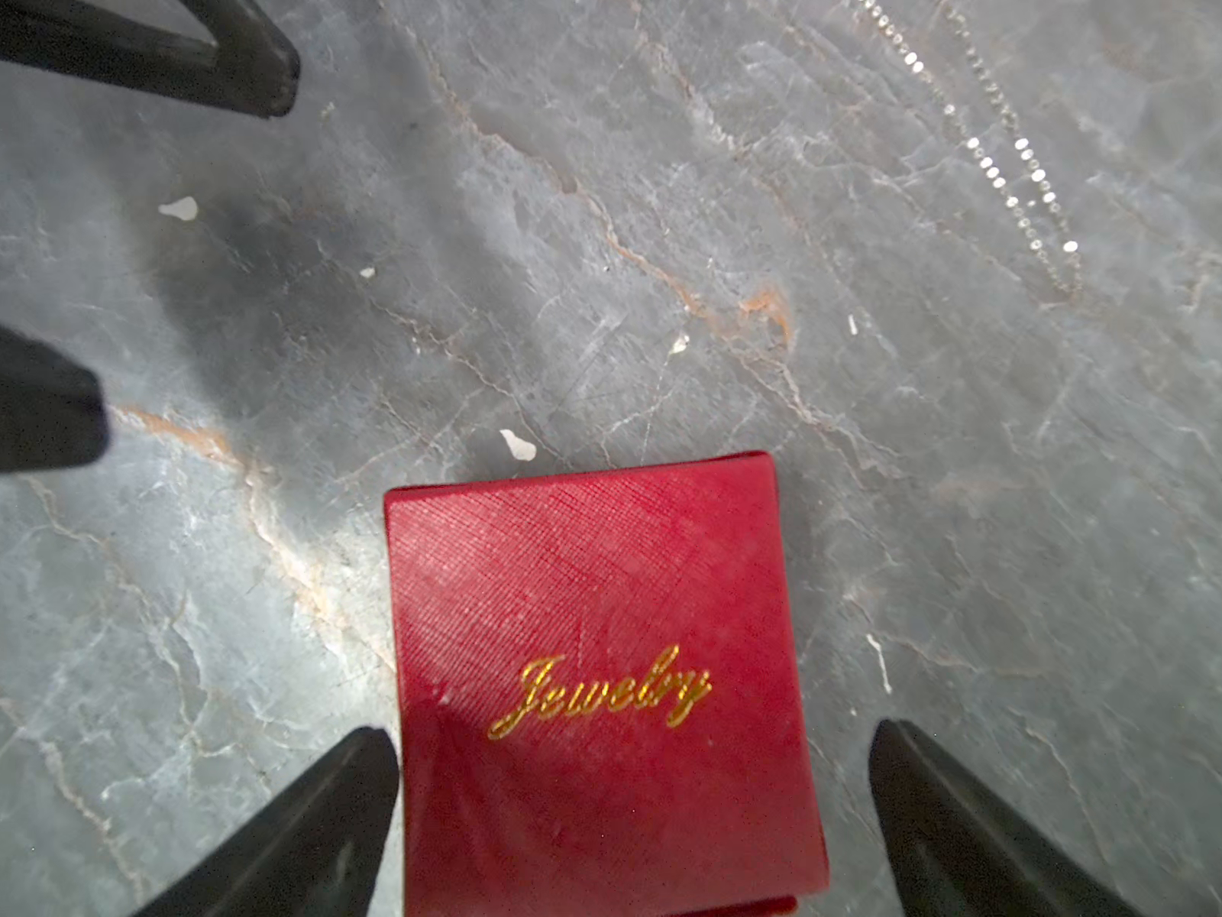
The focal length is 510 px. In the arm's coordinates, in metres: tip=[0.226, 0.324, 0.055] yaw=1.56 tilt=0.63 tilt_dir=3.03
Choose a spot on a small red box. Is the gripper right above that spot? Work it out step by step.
Small red box: at (603, 682)
Where the gripper would land: (632, 732)
Offset right in the picture ≈ -0.006 m
Offset up in the picture ≈ 0.010 m
Picture right, in the arm's axes = (cos(yaw), sin(yaw)) = (cos(1.56), sin(1.56)) = (0.011, 1.000)
Picture up, in the arm's axes = (-sin(yaw), cos(yaw)) = (-1.000, 0.011)
Move = offset right * picture right + offset up * picture up = -0.006 * (0.011, 1.000) + 0.010 * (-1.000, 0.011) = (-0.010, -0.006) m
Target = tip + move = (0.226, 0.324) + (-0.010, -0.006) = (0.216, 0.318) m
Distance to move = sqrt((-0.010)^2 + (-0.006)^2) = 0.012 m
Lined up (within 0.02 m)? 0.012 < 0.02, so yes
